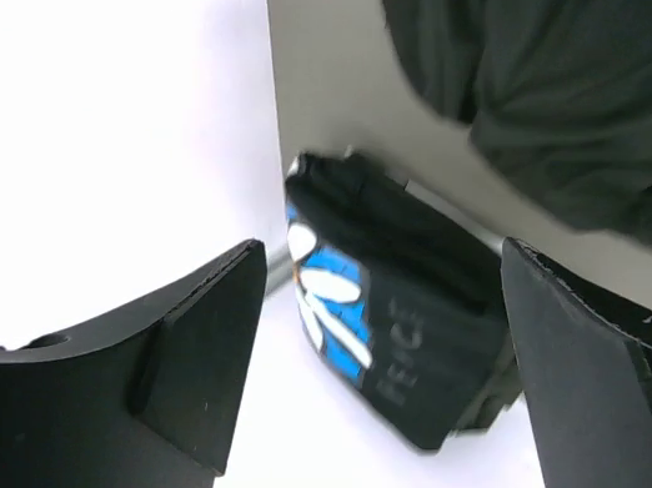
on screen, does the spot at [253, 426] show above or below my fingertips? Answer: Below.
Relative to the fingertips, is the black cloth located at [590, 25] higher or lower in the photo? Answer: Higher.
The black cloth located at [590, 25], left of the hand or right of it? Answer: Right.
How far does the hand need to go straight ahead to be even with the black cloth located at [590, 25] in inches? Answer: 3 inches.
